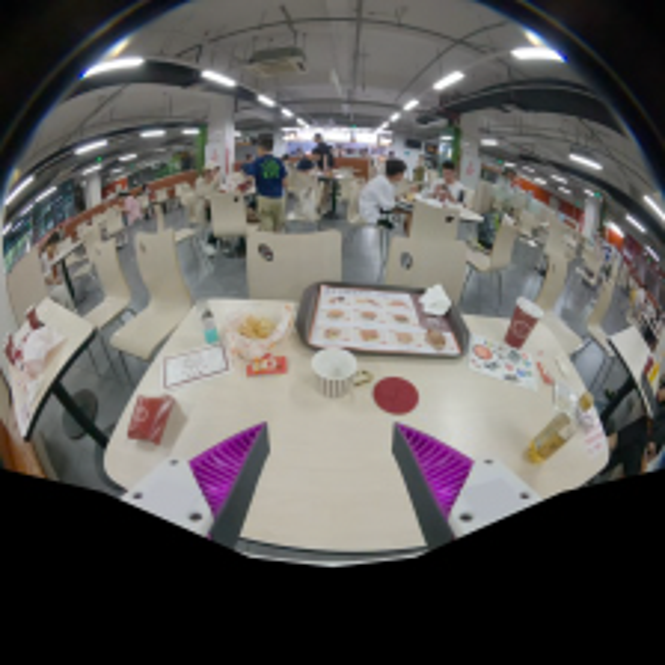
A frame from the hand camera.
Input: What's the as-the-crow-flies distance from the surface at (268, 408) to the patterned tray at (384, 319) (mm)? No need to be exact. Leave out the unit.
Output: 368
Input: Say whether the white cup at (333, 369) is located less than 1000 mm from the camera that shot this. (Y/N)
Output: Y
Input: Order the surface at (443, 304) and the surface at (138, 301) by distance to the camera: which is closest?
Output: surface at (443, 304)
Input: The patterned tray at (384, 319) — depth (mm)? No need to be exact. Leave out the unit.
Output: 659
Input: As seen in the photo, which lies farther from the camera: the surface at (434, 431) or the tall dark-red tumbler at (521, 328)?
Output: tall dark-red tumbler at (521, 328)
Input: Is the camera more than 980 mm away from the surface at (268, 408)? (Y/N)
Output: N
Input: For the surface at (509, 372) and the surface at (277, 488), how much farther from the camera is the first (mm)? No need to be exact. Leave out the unit.
Output: 199
Input: The surface at (253, 236) — depth (mm)? No need to be exact. Leave out the unit.
Output: 857
